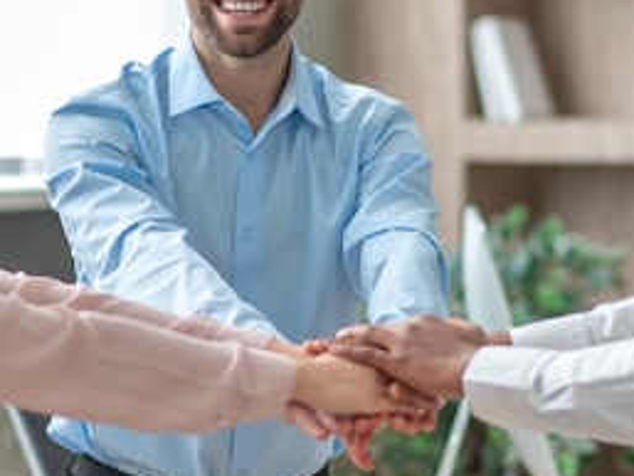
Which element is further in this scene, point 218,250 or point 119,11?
point 119,11

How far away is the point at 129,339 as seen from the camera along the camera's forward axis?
2.41 m

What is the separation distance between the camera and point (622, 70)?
544cm

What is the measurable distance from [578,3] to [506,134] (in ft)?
1.38

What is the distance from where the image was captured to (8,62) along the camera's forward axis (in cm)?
451

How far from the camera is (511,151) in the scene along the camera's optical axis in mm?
5254

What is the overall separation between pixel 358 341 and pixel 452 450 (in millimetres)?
1429

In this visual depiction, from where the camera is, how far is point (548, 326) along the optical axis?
2.66 m

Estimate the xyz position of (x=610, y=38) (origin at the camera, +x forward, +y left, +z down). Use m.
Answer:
(5.45, -0.66, -0.45)

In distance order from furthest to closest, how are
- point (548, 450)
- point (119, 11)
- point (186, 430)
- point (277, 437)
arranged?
point (119, 11) > point (548, 450) > point (277, 437) > point (186, 430)

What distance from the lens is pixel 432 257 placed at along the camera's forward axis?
2.93 metres

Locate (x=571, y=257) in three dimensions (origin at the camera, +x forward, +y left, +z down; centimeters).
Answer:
(482, -50, 4)

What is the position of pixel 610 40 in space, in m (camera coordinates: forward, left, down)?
(5.45, -0.66, -0.44)

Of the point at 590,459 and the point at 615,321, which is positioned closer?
the point at 615,321

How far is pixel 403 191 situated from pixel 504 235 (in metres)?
2.17

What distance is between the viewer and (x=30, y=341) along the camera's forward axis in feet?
7.59

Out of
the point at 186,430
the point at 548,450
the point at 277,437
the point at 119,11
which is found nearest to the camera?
the point at 186,430

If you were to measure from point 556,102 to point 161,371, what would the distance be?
3.22 m

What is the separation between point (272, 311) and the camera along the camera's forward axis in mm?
3011

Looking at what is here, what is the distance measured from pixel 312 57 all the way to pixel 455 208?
45cm

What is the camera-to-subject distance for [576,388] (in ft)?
7.45

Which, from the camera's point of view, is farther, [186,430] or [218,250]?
[218,250]

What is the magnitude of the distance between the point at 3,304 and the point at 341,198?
33.0 inches
